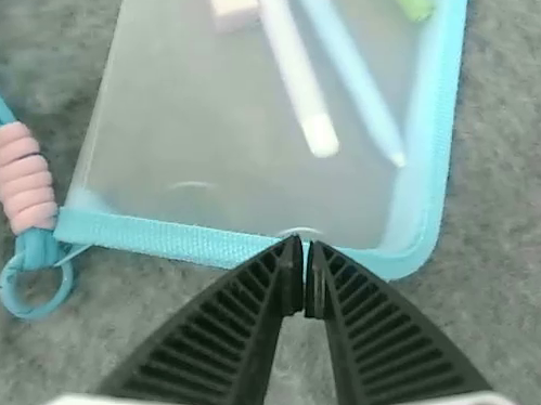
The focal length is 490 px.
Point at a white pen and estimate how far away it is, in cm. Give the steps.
Location: (280, 25)
Opposite edges: (269, 40), (297, 30)
Apparent size = sqrt((297 - 269)^2 + (40 - 30)^2) = 30 px
Actual size ≈ 1.2 cm
Distance = focal length * actual size / apparent size = 490 * 1.2 / 30 = 19.6 cm
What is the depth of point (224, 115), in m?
0.182
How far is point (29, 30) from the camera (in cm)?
17.4
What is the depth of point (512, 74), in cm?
20.7
